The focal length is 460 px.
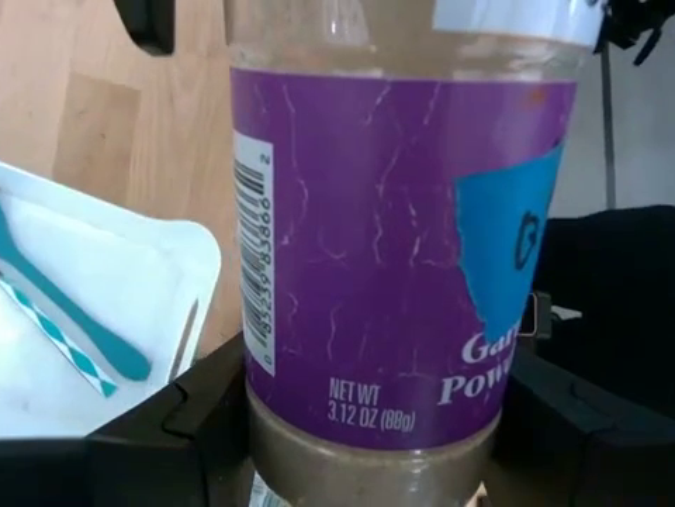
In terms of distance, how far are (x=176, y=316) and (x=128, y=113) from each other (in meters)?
0.154

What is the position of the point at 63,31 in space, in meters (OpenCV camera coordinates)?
(-0.195, -0.158, 0.313)

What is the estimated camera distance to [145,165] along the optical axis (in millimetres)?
330

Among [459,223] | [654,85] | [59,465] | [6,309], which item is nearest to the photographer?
[59,465]

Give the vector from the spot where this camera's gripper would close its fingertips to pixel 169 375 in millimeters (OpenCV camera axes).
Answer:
(-117, 62, 189)

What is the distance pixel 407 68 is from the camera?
4.7 centimetres

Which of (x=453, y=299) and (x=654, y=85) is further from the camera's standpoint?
(x=654, y=85)

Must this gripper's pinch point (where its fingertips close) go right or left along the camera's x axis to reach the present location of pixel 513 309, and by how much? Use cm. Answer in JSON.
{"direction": "right", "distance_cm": 2.0}

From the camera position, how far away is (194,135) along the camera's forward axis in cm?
35.3

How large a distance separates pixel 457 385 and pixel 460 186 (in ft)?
0.091

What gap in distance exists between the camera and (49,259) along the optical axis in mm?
285

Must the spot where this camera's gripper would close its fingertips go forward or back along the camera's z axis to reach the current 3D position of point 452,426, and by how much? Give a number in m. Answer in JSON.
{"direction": "back", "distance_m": 0.044}

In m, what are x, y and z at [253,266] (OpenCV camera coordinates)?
(-0.012, 0.002, 0.065)

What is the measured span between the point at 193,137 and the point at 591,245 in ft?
2.381

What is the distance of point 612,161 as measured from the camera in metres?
2.189

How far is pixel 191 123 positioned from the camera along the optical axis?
1.158 ft

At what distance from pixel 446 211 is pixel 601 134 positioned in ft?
8.209

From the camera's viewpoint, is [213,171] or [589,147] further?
[589,147]

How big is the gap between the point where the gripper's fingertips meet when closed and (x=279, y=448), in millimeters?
42

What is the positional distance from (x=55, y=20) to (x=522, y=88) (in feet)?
1.219

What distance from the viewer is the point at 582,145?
6.863 ft

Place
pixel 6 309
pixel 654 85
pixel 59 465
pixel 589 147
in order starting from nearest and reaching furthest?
pixel 59 465, pixel 6 309, pixel 589 147, pixel 654 85

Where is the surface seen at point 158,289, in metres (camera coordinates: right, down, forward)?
(-0.128, 0.026, 0.319)

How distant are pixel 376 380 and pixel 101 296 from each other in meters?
0.290

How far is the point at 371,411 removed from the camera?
0.062 meters

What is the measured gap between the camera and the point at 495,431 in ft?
0.254

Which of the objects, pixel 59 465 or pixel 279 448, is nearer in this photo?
pixel 59 465
